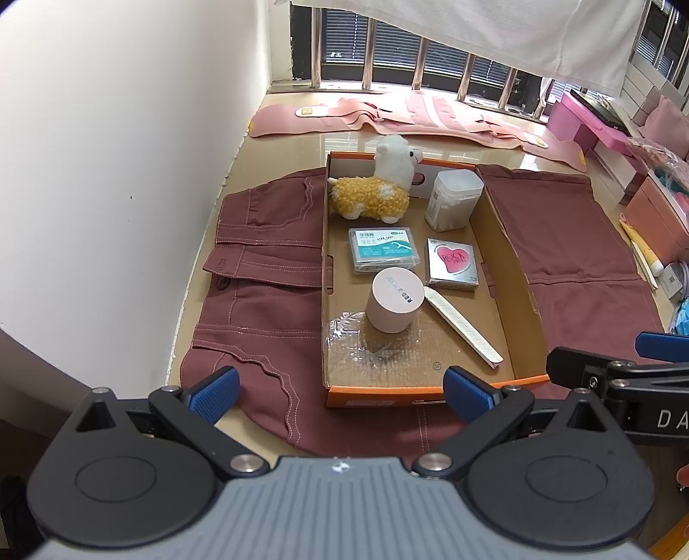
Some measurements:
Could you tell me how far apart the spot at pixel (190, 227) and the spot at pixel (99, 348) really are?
22.4 centimeters
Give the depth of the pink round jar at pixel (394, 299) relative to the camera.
31.7 centimeters
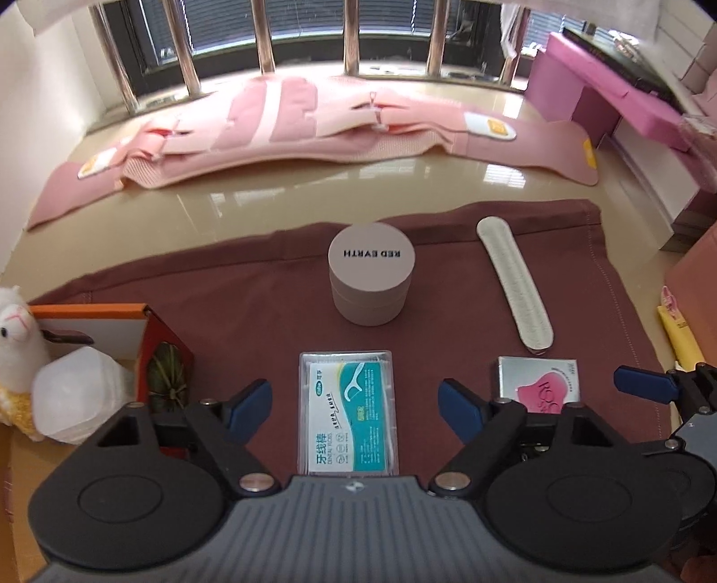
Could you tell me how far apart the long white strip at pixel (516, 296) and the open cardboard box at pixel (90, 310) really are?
30.2 centimeters
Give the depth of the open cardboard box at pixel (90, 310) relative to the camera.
16.3 centimeters
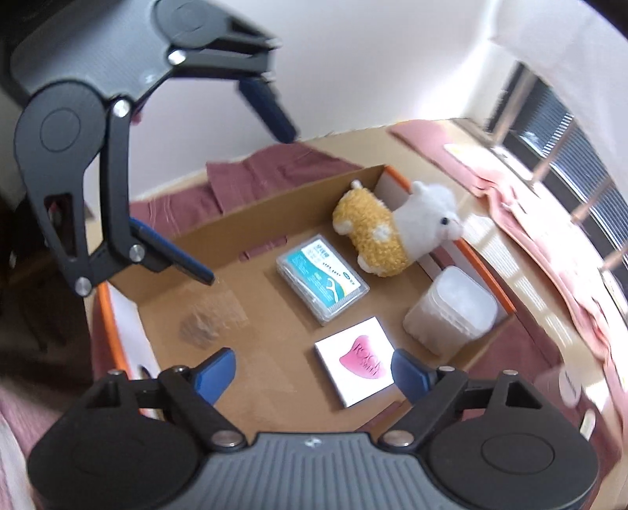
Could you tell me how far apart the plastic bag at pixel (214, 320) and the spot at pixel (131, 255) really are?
16.3 centimeters
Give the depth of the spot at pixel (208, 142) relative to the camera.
39.4 centimeters
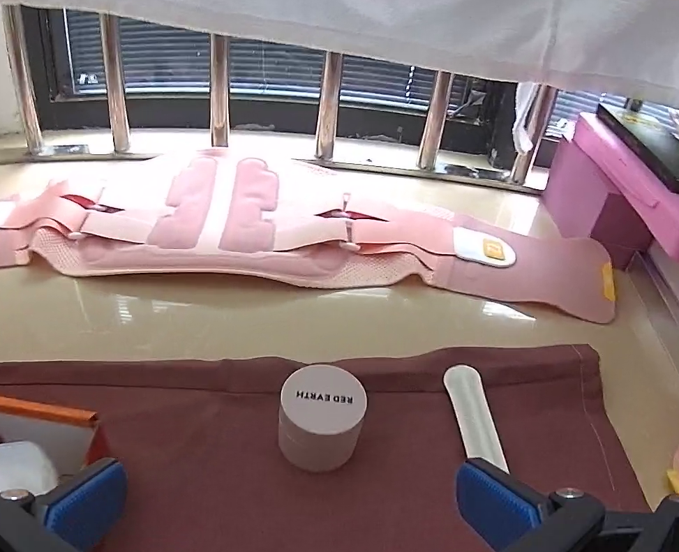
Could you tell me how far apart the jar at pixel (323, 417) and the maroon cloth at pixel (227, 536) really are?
9.5 centimeters
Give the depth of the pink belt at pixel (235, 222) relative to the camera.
53.1 centimeters
